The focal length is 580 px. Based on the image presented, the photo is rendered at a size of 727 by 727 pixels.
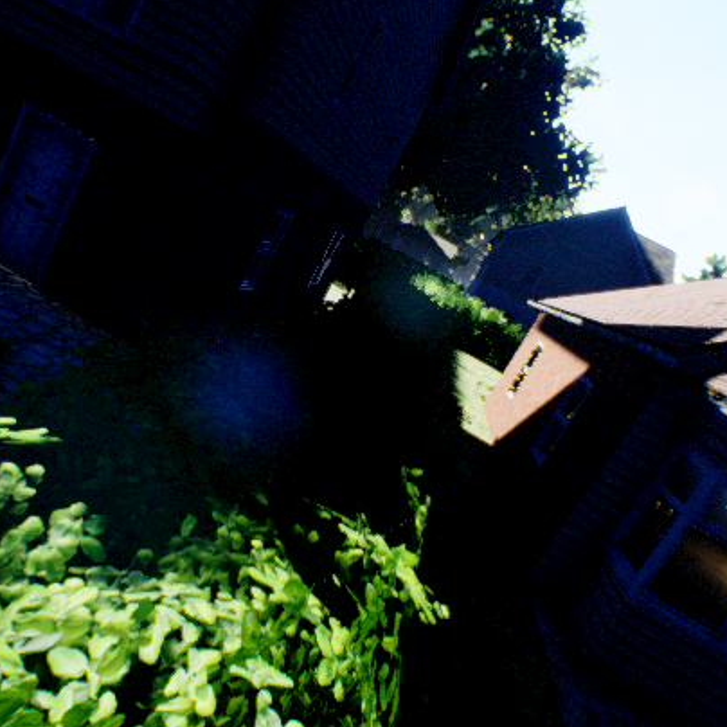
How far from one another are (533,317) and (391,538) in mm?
36521

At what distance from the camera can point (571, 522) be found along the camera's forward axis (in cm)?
741

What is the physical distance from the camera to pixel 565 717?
217 inches

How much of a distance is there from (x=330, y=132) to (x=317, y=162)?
0.57 m

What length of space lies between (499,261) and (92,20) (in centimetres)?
3294

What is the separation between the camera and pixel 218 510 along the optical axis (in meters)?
1.60

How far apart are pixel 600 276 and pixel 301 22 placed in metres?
33.0

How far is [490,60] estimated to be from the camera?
3579 centimetres

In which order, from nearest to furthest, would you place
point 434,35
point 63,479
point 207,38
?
1. point 63,479
2. point 207,38
3. point 434,35

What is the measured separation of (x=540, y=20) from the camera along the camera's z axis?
4415 centimetres

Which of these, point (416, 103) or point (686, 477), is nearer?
point (416, 103)

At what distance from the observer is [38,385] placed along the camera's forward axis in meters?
1.65

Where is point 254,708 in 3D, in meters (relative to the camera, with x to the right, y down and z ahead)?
(-0.50, 1.55, 2.66)

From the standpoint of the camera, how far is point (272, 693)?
1224mm

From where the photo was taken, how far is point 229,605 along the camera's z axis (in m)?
1.31

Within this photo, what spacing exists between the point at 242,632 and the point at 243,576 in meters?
0.37

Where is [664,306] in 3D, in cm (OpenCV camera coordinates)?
(523, -101, 1020)

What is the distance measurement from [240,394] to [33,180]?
727cm

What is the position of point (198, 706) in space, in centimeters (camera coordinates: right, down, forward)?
(-30, 61, 104)

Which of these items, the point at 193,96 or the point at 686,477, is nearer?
the point at 193,96

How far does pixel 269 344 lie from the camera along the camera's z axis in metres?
2.72

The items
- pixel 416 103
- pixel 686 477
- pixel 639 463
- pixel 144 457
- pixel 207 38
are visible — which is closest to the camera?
pixel 144 457

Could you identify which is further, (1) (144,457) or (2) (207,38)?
(2) (207,38)
